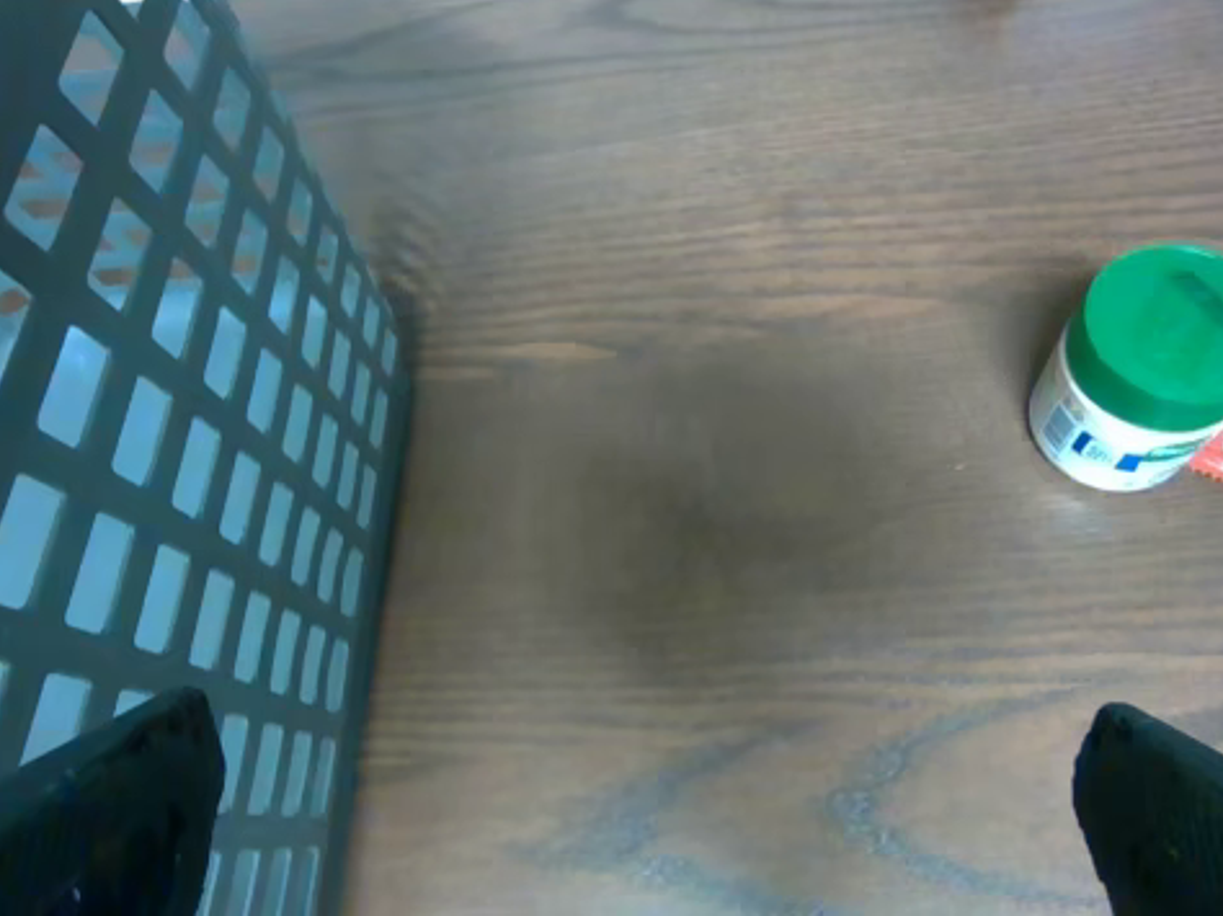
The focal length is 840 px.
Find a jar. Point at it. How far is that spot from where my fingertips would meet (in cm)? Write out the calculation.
Where the fingertips would meet: pixel (656, 749), depth ≈ 9.5 cm
Jar: pixel (1164, 359), depth ≈ 28.6 cm
Ahead = object depth − fingertip depth = 28.6 − 9.5 = 19.1 cm
Right of the fingertips ≈ 17.3 cm
Down from the fingertips ≈ -6.6 cm
Total distance = √(ahead² + right² + down²) = √(19.1² + 17.3² + (-6.6)²) = 26.6 cm
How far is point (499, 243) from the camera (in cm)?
45.4
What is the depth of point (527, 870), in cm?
32.5
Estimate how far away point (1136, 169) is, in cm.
41.8
